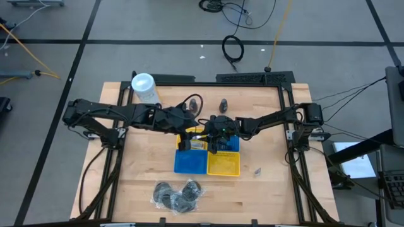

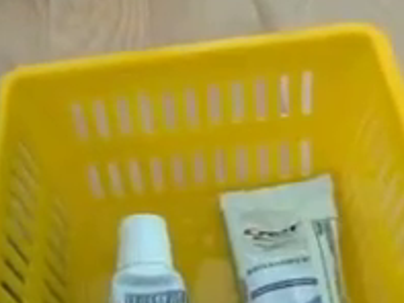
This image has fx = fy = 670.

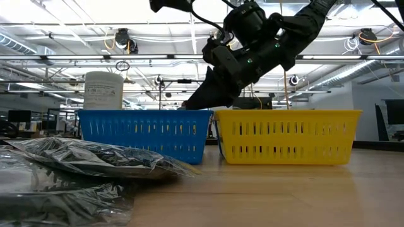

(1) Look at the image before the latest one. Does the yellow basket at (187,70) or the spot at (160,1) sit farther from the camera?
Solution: The spot at (160,1), by depth.
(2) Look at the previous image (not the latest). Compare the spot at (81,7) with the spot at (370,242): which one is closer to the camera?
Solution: The spot at (370,242).
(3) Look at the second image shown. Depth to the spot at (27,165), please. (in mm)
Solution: The camera is 193 mm from the spot at (27,165).
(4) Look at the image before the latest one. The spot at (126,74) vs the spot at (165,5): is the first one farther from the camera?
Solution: No.
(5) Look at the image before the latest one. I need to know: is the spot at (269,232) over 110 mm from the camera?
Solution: Yes.
